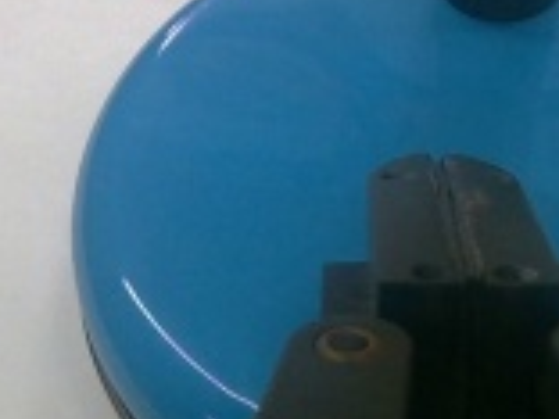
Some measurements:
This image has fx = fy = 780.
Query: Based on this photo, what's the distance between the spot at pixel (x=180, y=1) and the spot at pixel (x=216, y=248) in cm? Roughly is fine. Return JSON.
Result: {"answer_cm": 10}
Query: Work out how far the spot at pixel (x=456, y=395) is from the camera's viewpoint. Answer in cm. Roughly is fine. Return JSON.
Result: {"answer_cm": 8}
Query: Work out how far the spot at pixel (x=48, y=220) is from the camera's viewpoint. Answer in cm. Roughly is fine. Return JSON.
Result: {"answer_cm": 17}
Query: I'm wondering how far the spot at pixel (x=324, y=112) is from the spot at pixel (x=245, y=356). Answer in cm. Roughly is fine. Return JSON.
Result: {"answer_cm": 5}
